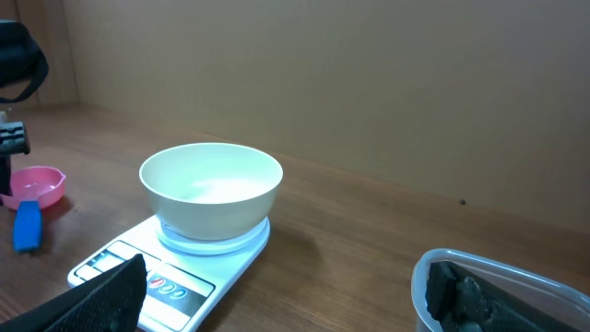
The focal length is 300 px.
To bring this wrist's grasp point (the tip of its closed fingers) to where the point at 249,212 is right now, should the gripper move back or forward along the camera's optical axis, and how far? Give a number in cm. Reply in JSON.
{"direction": "forward", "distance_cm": 22.6}

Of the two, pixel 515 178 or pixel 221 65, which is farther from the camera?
pixel 221 65

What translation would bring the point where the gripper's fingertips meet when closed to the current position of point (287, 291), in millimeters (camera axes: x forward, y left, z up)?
(238, 5, -106)

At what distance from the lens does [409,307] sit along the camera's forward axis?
331mm

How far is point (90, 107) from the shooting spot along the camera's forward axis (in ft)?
2.882

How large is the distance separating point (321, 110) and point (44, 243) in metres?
0.498

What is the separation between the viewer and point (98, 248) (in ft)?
1.190

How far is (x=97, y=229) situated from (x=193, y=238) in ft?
0.540

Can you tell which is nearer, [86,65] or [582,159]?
[582,159]

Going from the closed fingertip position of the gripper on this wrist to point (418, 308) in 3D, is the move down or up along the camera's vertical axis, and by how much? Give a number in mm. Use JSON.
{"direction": "down", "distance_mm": 85}

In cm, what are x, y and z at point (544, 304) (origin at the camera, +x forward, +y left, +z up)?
(28.2, -24.1, -13.3)

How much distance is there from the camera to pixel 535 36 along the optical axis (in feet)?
1.471

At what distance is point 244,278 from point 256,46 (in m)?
0.484

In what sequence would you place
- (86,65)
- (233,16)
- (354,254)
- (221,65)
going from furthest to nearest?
1. (86,65)
2. (221,65)
3. (233,16)
4. (354,254)

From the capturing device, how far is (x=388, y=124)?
1.911ft

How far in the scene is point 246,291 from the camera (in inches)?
12.88

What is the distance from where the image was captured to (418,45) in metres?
0.516

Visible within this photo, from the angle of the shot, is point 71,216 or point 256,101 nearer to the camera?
point 71,216

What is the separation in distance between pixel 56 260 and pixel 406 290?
1.335 ft

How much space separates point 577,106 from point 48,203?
0.798 m

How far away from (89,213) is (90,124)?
429 millimetres

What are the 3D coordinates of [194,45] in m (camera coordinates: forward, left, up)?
(0.699, 0.228, 0.282)

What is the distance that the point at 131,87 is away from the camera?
83.0 cm

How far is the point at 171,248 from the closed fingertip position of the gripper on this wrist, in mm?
288

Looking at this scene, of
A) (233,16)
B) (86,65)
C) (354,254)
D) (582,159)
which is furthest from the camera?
(86,65)

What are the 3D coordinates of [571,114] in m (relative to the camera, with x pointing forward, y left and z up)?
(0.463, -0.437, 0.079)

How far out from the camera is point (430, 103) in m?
0.540
